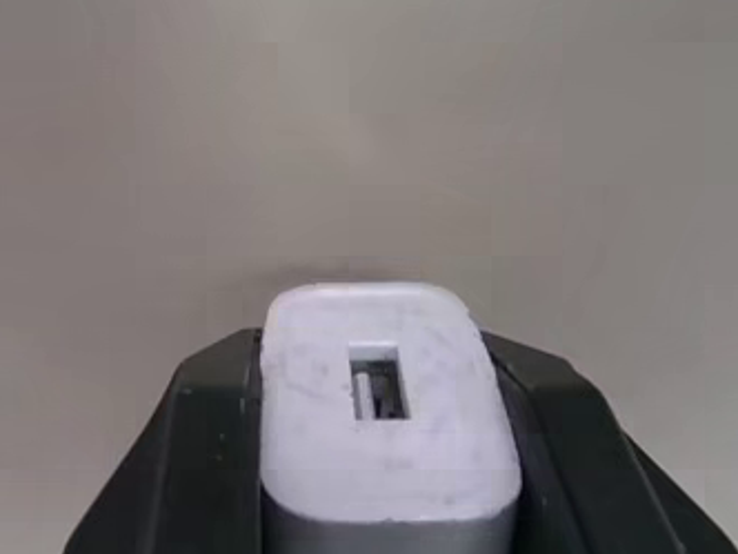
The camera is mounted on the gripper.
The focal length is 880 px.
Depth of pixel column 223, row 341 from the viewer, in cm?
~9.2 cm
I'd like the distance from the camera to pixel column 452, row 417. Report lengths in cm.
~8.0 cm
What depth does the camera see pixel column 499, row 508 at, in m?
~0.073 m
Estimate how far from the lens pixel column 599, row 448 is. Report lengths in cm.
~7.5 cm
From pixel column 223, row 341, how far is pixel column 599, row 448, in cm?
~3.9 cm
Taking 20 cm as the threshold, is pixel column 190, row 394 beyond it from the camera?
No
